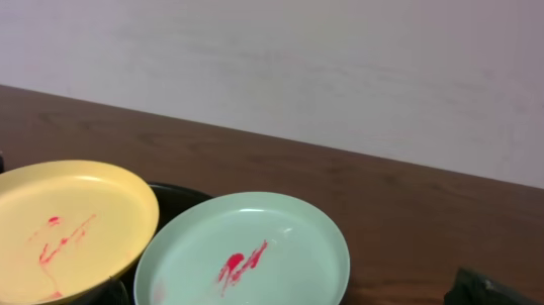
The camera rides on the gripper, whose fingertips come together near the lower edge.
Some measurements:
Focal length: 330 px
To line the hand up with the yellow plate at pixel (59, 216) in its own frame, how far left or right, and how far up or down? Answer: left by 22.4 centimetres, down by 9.8 centimetres
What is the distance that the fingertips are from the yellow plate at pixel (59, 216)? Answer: 32.3 centimetres
